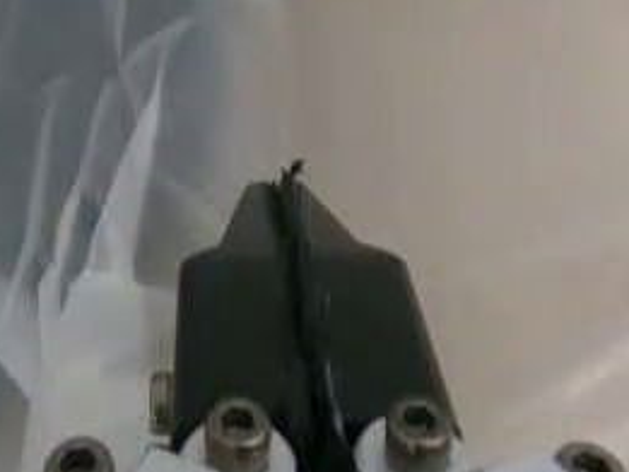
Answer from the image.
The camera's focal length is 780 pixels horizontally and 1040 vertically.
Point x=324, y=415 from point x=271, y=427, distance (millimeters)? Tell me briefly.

The distance from point x=324, y=415 to point x=271, y=427 is 7 mm.

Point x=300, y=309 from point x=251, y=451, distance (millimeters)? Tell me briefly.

The distance from point x=300, y=309 to point x=251, y=451 is 27 mm.

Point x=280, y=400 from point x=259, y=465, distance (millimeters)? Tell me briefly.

The distance from point x=280, y=400 to point x=259, y=465 is 11 mm.

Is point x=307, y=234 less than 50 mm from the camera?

No

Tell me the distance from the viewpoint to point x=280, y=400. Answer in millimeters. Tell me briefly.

The image puts point x=280, y=400 at a depth of 100 mm.

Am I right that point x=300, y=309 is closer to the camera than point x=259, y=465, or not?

No

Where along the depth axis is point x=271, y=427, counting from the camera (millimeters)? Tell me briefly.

The distance from the camera to point x=271, y=427 is 98 mm.

